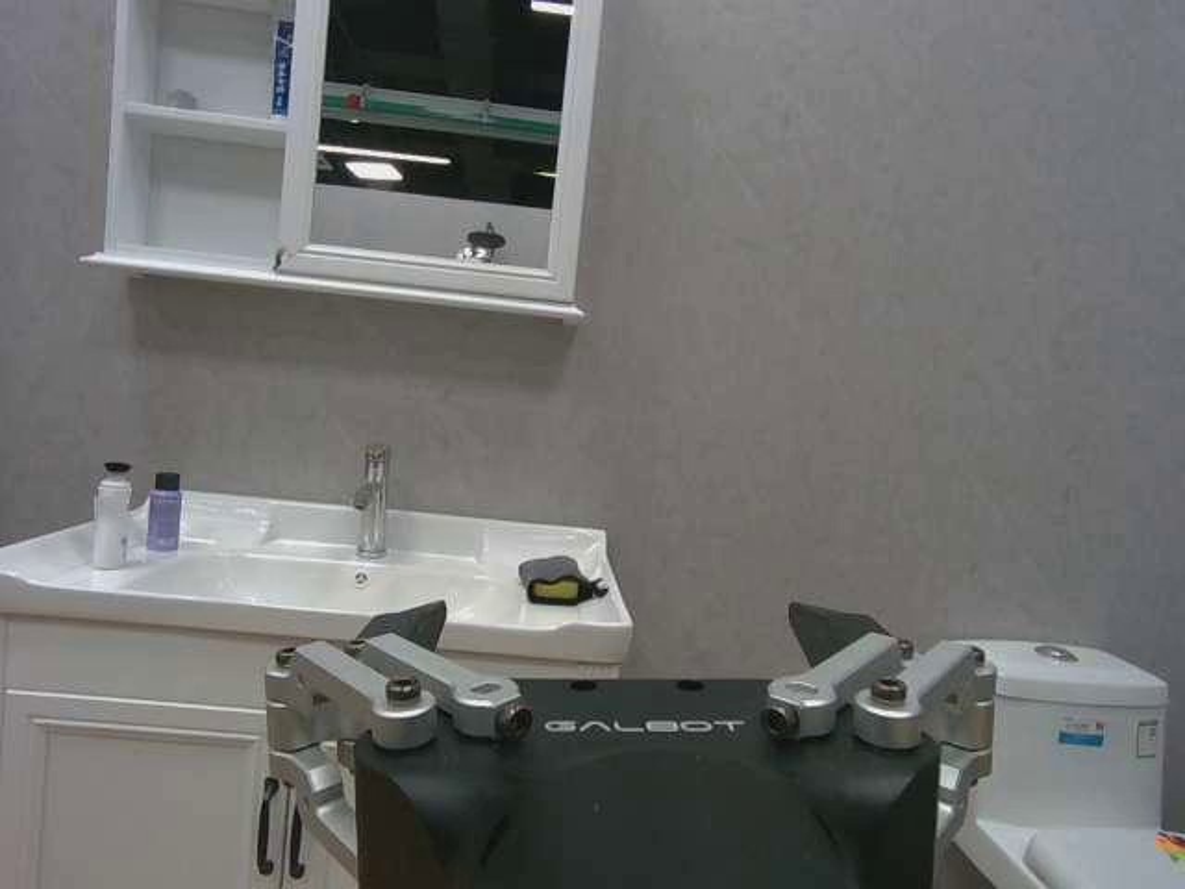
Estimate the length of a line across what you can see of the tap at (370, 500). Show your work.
True size ≈ 19.4 cm
Edges: (368, 558), (373, 445)
Size in pixels = √((373 - 368)² + (558 - 445)²) = 113 px
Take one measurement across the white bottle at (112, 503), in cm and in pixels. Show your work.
True size ≈ 14.5 cm
Edges: (109, 568), (114, 464)
Size in pixels = √((114 - 109)² + (568 - 464)²) = 104 px
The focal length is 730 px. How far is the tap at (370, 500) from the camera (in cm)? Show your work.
Distance = focal length · true size / size in pixels = 730 · 19.4 / 113 = 125.3 cm
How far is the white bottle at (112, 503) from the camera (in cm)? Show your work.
Distance = focal length · true size / size in pixels = 730 · 14.5 / 104 = 101.8 cm
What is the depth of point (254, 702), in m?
0.828
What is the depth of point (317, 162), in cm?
116.0
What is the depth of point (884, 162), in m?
1.273
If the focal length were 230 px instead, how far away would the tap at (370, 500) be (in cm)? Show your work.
Distance = focal length · true size / size in pixels = 230 · 19.4 / 113 = 39.5 cm
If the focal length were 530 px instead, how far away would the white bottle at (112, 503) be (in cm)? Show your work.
Distance = focal length · true size / size in pixels = 530 · 14.5 / 104 = 73.9 cm
